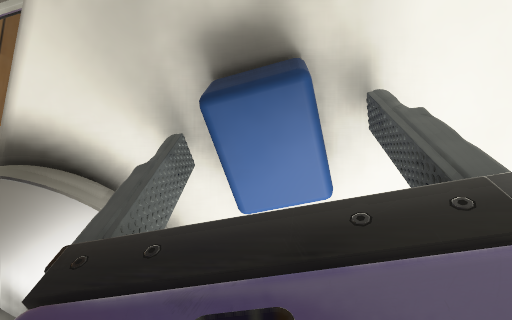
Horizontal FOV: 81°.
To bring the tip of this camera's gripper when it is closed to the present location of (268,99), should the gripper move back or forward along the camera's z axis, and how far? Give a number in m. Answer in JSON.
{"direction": "back", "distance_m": 0.034}

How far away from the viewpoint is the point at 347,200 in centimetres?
7.3

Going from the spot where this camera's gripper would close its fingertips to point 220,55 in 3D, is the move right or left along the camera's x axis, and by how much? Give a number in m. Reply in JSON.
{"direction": "left", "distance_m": 0.032}

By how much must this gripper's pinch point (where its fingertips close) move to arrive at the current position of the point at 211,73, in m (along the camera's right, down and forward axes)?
(-0.039, -0.036, 0.002)

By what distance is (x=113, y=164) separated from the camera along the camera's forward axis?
0.22 metres

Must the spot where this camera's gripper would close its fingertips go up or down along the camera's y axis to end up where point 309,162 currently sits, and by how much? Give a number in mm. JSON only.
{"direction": "down", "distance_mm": 19}

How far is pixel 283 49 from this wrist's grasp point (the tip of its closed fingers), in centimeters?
4.8

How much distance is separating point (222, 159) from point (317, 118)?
0.06m

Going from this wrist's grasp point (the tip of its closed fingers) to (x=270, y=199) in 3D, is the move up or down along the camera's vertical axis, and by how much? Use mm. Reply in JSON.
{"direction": "down", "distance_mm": 41}

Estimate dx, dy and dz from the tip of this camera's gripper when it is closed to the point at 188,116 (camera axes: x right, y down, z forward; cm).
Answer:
(-5.6, -1.1, 1.6)

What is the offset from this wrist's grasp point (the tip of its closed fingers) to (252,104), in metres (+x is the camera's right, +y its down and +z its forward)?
(-0.013, -0.011, -0.032)

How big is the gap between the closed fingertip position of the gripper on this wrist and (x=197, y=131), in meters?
0.06

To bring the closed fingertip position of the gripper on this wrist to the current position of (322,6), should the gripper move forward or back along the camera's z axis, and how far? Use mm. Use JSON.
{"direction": "back", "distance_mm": 19}

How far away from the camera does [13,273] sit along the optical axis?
28.0cm

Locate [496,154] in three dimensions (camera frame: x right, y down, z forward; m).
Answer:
(0.159, -0.004, 0.200)

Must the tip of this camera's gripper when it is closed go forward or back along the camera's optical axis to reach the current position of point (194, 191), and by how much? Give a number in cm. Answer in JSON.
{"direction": "forward", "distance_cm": 4.5}

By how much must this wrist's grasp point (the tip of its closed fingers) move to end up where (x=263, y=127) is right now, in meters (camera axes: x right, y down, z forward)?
(-0.007, 0.000, -0.026)

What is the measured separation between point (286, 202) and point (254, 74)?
0.08 meters

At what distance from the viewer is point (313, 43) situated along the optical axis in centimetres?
17.5

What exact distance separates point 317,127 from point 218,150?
0.06 m
